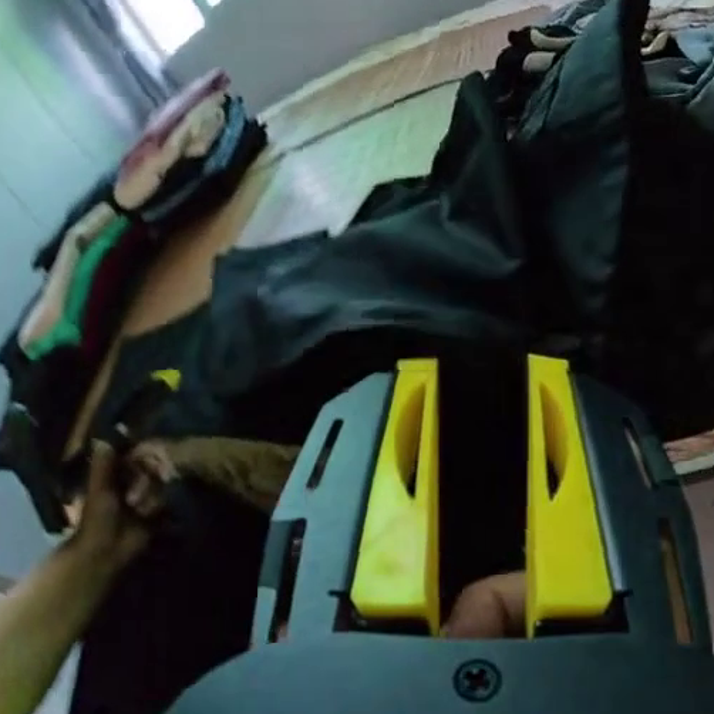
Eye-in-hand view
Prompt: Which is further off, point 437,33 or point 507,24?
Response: point 437,33

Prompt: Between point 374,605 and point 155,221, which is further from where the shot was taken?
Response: point 155,221

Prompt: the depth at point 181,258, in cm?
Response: 105.8 cm

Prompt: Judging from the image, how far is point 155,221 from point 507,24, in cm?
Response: 122.5 cm

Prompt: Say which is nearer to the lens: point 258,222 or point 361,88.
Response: point 258,222

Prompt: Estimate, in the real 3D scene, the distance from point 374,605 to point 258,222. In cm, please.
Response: 88.4 cm

